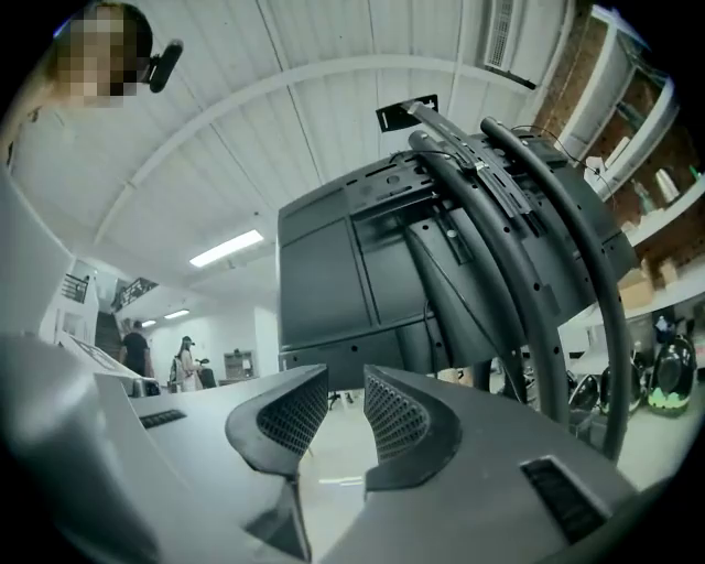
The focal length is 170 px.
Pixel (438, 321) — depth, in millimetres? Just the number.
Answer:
281
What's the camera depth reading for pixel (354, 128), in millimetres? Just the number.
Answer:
1271
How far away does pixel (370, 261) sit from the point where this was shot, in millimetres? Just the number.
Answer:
389
